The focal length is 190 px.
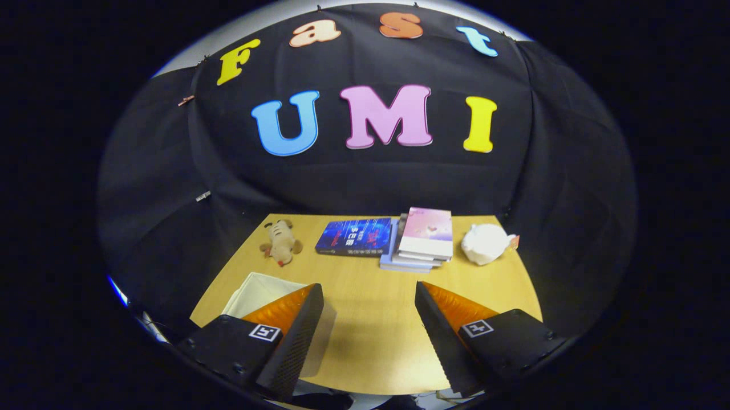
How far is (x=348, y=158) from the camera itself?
77.0cm

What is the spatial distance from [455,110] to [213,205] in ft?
4.58

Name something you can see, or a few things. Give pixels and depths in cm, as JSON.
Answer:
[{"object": "pale storage box", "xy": [257, 290], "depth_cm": 37.6}, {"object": "worktop", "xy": [370, 336], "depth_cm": 36.6}]

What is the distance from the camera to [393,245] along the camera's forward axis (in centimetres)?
60.7

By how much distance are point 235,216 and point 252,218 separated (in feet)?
0.41

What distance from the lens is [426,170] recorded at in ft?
2.56

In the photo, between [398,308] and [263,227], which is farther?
[263,227]

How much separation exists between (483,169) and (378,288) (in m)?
0.75

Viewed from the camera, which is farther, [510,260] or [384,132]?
[384,132]

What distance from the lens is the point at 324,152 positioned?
29.95 inches

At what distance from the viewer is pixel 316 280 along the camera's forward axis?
1.794 feet

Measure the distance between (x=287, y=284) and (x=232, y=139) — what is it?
907mm

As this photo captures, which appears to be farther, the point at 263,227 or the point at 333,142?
the point at 263,227

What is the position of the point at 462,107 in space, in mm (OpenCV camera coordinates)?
(382, -497, 589)

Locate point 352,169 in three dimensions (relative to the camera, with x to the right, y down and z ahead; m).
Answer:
(-0.078, -0.217, 0.800)

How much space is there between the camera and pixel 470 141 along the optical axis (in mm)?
677

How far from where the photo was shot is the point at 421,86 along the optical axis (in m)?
0.56

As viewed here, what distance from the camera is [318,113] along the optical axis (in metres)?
0.65
